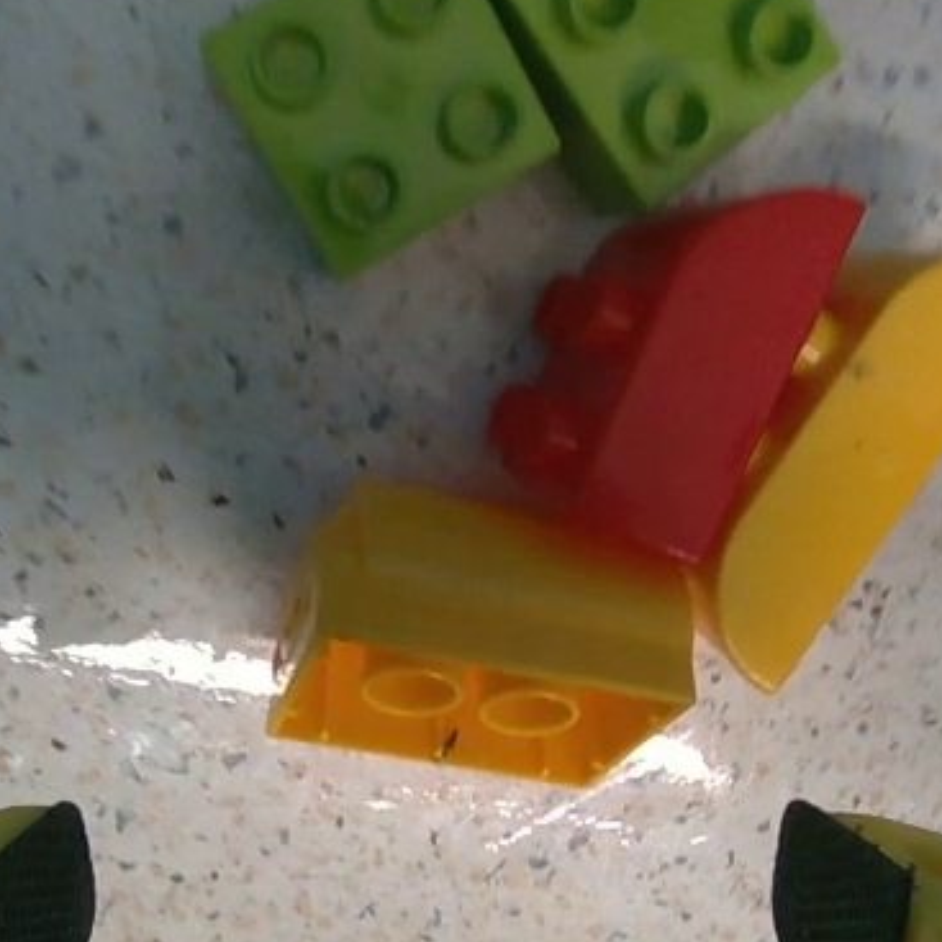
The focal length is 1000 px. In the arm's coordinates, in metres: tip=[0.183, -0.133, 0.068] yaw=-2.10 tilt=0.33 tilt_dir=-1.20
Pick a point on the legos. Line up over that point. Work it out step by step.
Legos: at (486, 650)
Going straight down, the gripper lands at: (375, 697)
Offset right in the image: about 0.011 m
Offset up in the image: about 0.011 m
Image right, in the arm's axes = (cos(yaw), sin(yaw)) = (cos(-2.10), sin(-2.10)) = (-0.505, -0.863)
Image up, in the arm's axes = (-sin(yaw), cos(yaw)) = (0.863, -0.505)
Move = offset right * image right + offset up * image up = 0.011 * (-0.505, -0.863) + 0.011 * (0.863, -0.505) = (0.004, -0.015) m
New position = tip + move = (0.183, -0.133) + (0.004, -0.015) = (0.187, -0.148) m
Distance to move = sqrt(0.004^2 + (-0.015)^2) = 0.016 m
Lined up before the move (within 0.02 m)? 0.016 < 0.02, so yes
